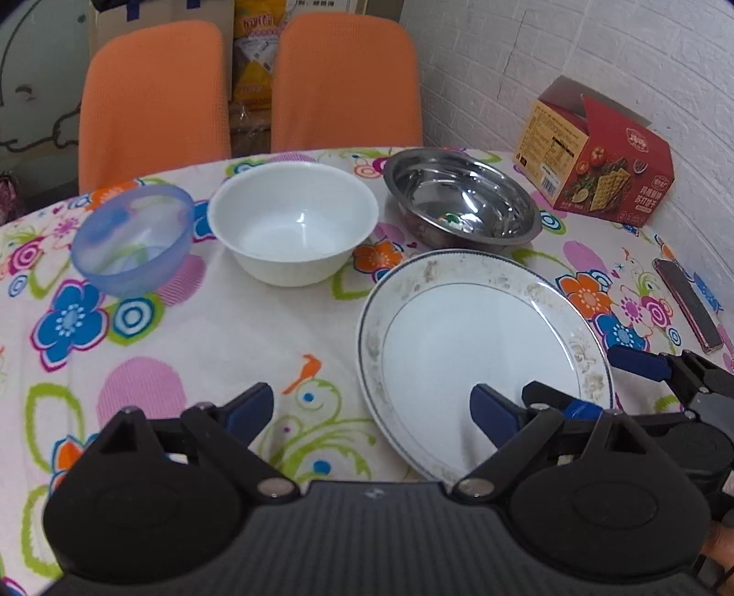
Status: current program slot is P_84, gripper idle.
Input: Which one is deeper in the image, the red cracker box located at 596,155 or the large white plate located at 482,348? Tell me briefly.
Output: The red cracker box is the farther one.
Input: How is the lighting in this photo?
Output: Fairly even and moderately bright.
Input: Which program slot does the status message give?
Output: The program slot is P_84.
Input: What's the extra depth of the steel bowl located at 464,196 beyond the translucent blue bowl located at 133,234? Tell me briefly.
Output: 3.3 inches behind.
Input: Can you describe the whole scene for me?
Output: A table with a colourful flowered cloth holds a translucent blue bowl, a white bowl, a shiny metal bowl and a big white plate with a patterned rim. A red box and a phone-like object lie on the right side, and two orange chairs stand behind the table near a white brick-patterned wall. Black gripper parts with dark blue pads fill the front of the view.
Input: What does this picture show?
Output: It shows bowls and a plate on a floral-covered table, seen from behind black gripper fingers.
